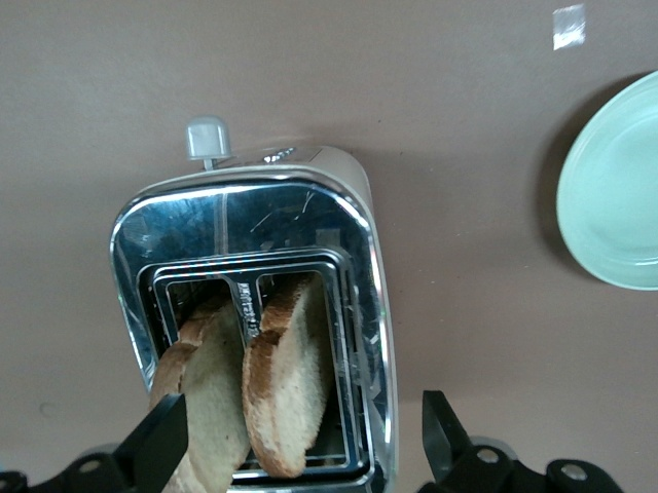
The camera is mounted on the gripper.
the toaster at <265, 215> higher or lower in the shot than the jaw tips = higher
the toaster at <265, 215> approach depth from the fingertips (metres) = 0.045
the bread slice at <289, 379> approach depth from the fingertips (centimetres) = 4.7
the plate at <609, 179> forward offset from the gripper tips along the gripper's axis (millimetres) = 204
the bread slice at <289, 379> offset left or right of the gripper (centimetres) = left by 1.3
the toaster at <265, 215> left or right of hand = left
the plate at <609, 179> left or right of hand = right
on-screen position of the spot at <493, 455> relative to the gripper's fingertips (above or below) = below
